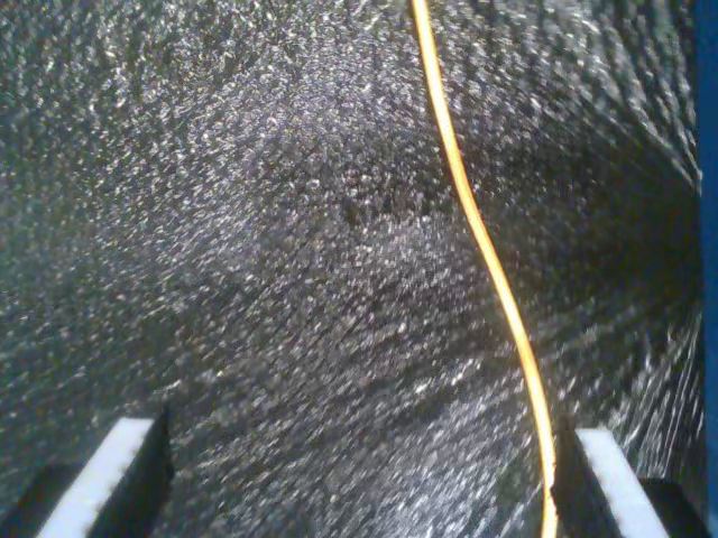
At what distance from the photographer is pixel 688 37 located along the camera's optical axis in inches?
13.37

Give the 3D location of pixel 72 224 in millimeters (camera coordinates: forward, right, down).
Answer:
(322, -138, -20)

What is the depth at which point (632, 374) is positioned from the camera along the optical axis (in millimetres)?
337

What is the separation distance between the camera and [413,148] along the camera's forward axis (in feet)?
1.09

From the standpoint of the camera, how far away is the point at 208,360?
0.33 m

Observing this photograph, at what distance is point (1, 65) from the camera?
31.9 centimetres

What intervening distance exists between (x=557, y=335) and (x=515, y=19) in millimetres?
155

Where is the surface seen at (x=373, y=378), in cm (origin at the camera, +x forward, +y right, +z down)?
(33.0, 0.3, 5.4)

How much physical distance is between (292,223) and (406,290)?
0.210 ft

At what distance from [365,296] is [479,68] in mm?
124

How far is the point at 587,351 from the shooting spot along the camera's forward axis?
336 mm

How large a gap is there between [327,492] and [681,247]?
0.21m

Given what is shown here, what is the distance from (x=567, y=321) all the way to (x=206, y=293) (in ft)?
0.57

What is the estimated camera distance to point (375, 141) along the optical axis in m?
0.33

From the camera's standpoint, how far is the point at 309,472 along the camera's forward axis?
33.0 centimetres

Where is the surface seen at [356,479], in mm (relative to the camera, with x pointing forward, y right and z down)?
(331, -5, 103)

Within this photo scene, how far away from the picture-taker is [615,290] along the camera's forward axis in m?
0.34

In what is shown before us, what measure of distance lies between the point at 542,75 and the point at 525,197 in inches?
2.36
